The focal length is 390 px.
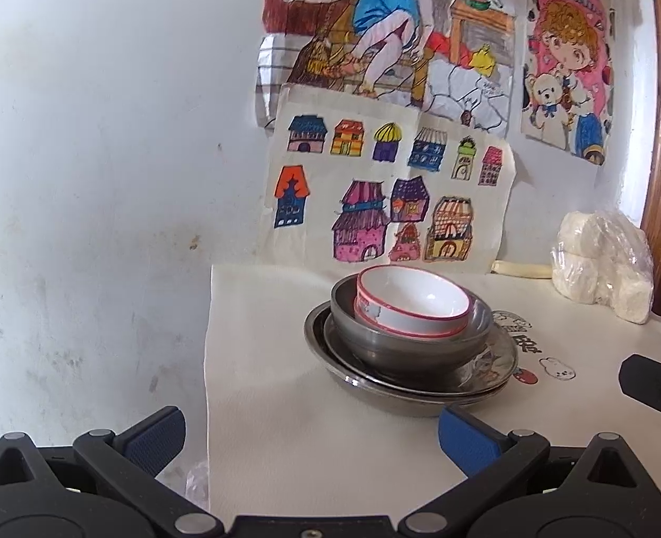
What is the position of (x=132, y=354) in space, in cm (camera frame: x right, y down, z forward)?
(-28.0, 11.6, 49.9)

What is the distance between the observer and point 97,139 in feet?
1.312

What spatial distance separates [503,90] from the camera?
520mm

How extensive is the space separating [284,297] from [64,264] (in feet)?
0.987

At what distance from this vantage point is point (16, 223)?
15.50 inches

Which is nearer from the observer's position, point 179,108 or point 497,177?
point 179,108

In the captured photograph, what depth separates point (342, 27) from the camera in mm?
434

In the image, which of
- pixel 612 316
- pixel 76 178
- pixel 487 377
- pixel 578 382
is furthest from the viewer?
pixel 612 316

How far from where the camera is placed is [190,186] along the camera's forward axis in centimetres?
45.3

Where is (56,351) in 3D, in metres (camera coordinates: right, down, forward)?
(-0.397, 0.109, 0.462)

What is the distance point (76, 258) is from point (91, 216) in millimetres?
62

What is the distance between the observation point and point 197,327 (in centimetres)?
51.4

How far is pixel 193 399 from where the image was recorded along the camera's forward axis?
1.797 feet

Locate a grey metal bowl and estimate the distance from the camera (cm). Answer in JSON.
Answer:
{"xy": [402, 345], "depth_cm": 25.1}

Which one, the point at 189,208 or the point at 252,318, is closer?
the point at 252,318

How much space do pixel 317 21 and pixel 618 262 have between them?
0.559 meters

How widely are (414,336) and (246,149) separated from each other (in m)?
0.318

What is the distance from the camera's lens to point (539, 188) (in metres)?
0.598
